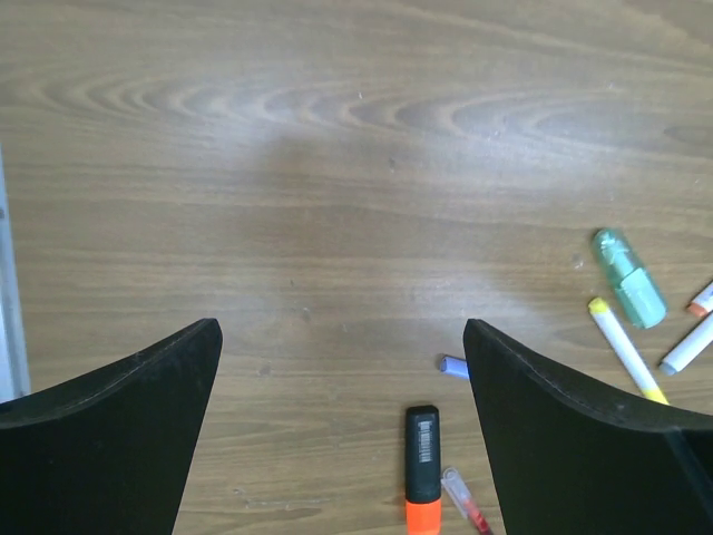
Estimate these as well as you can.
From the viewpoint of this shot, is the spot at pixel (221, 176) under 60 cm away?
yep

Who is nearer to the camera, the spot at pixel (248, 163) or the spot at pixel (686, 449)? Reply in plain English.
Of the spot at pixel (248, 163) and the spot at pixel (686, 449), the camera is closer to the spot at pixel (686, 449).

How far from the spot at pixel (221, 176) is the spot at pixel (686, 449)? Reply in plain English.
The segment joining the spot at pixel (686, 449) and the spot at pixel (221, 176) has a length of 25.3 cm.

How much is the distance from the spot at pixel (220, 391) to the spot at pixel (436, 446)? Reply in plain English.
Between the spot at pixel (220, 391) and the spot at pixel (436, 446), the distance is 15.8 cm.

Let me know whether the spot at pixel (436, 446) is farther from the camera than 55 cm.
nope

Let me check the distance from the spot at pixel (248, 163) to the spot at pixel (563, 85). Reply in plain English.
From the spot at pixel (248, 163) to the spot at pixel (563, 85) it is 20.4 cm.

